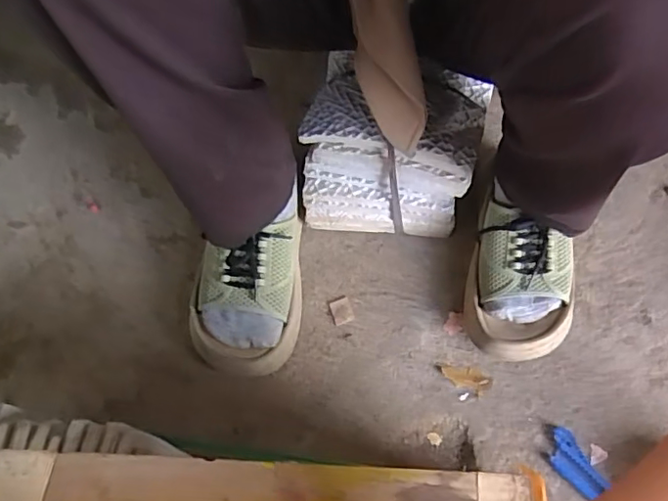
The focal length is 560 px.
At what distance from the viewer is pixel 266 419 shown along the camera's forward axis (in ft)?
1.74

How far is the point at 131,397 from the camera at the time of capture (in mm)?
544

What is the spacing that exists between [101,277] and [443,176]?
0.36m

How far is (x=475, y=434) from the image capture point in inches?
19.88

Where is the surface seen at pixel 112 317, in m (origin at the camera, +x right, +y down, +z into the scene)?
(-0.217, 0.066, 0.585)

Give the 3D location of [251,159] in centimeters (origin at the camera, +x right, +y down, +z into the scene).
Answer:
(-6.6, -7.6, 47.2)

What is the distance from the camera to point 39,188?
673 millimetres

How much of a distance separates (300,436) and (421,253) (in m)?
0.22

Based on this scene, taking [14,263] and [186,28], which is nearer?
[186,28]

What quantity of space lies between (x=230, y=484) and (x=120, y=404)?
0.813 ft

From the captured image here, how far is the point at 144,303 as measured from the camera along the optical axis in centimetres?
59.3

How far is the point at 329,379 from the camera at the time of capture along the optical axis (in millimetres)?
538

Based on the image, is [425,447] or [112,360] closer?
[425,447]

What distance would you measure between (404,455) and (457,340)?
4.75 inches

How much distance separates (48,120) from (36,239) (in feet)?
0.57

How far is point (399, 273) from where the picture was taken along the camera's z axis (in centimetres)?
58.1

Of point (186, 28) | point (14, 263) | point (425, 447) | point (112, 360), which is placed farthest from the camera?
point (14, 263)

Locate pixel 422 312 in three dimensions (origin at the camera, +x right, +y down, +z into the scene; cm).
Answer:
(9.0, 6.3, 55.9)

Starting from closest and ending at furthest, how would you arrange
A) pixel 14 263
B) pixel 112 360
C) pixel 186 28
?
pixel 186 28 → pixel 112 360 → pixel 14 263

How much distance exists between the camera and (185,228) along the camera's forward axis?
0.63 metres

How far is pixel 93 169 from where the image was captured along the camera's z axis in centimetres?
67.9

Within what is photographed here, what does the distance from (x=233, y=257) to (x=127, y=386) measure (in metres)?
0.16
